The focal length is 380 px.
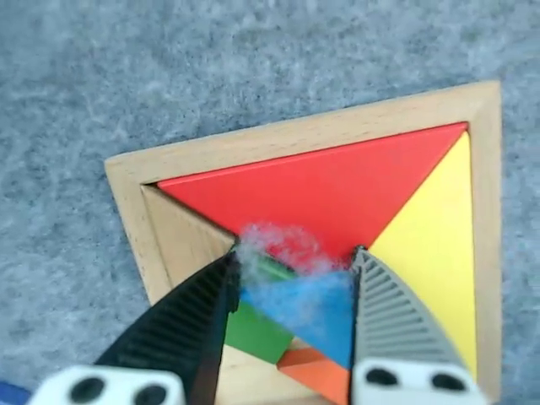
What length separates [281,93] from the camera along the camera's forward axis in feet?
0.388

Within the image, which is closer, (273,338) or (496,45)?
(496,45)

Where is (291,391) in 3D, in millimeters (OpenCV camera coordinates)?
(9, 74, 152)

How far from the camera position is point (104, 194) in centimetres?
12.8

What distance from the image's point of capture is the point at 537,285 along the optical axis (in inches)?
5.46

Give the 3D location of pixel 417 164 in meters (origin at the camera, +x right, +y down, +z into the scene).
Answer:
(0.045, -0.012, 0.116)

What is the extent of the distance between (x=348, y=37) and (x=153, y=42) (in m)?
0.058

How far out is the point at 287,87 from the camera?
4.63 inches

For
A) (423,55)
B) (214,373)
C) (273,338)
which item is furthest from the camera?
(273,338)

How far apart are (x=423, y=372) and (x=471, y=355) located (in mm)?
78

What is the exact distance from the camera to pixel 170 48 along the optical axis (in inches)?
4.49

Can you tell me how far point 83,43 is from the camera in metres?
0.114

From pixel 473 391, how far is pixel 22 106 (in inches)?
5.53

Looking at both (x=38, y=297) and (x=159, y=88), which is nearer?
(x=159, y=88)

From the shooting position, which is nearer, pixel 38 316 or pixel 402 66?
pixel 402 66

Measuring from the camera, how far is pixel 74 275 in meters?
0.137

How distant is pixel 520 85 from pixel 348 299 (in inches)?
3.33

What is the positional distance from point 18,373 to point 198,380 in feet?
0.375

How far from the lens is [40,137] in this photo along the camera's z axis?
122mm

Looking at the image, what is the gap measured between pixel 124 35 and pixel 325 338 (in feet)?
0.362

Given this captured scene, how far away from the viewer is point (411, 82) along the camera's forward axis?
11.7 cm

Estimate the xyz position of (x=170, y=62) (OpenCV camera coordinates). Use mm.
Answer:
(-30, -43, 115)

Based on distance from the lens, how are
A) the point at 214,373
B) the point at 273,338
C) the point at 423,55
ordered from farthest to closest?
the point at 273,338 > the point at 423,55 > the point at 214,373
